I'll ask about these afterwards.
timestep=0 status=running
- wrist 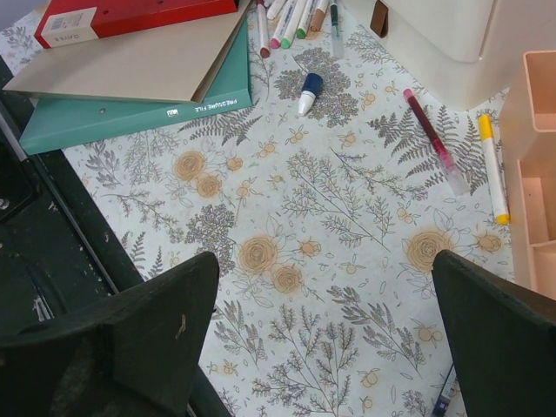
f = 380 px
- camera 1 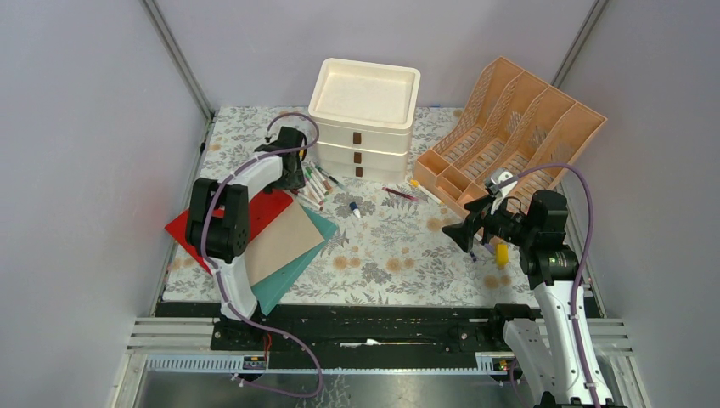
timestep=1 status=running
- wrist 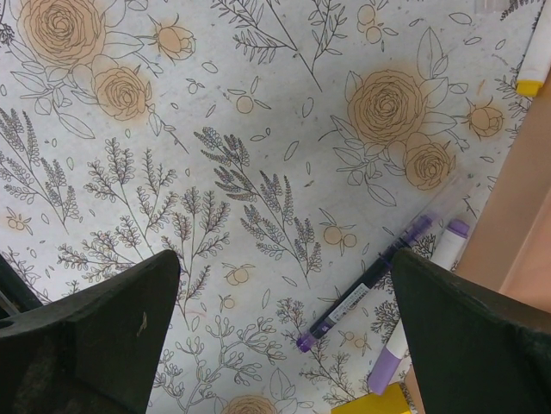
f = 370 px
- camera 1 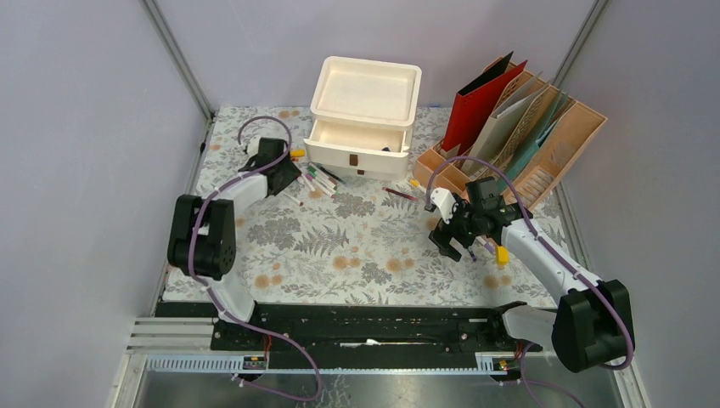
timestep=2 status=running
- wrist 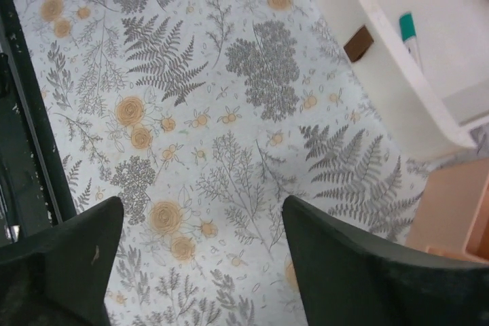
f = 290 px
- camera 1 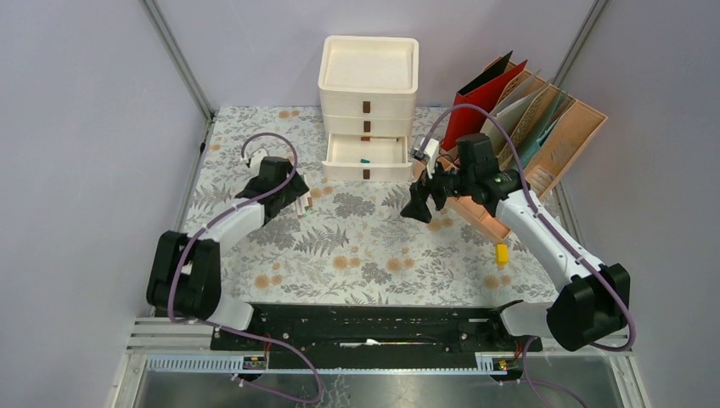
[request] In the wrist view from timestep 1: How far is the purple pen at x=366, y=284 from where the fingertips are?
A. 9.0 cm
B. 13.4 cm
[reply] A
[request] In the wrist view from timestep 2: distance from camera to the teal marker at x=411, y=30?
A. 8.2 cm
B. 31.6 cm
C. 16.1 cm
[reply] B
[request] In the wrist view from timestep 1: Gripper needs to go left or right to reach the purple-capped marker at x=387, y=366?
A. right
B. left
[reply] A
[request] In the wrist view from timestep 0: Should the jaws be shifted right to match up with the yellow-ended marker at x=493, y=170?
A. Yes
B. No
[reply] A
